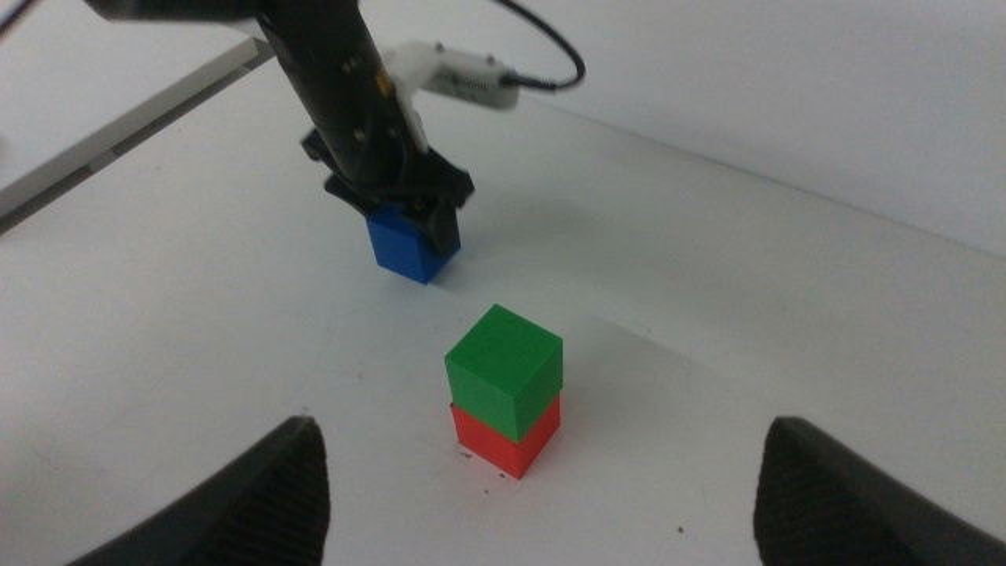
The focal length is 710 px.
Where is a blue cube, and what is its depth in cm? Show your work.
Location: (406, 257)
Edges: (367, 223), (441, 267)
Size in pixels = sqrt((441 - 367)^2 + (267 - 223)^2) = 86 px
True size ≈ 6.7 cm
Distance = focal length * true size / size in pixels = 710 * 6.7 / 86 = 55.3 cm
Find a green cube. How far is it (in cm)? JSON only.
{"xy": [505, 360], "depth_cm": 40.2}
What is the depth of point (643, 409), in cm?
49.4
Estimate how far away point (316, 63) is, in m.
0.405
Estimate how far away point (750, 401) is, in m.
0.496
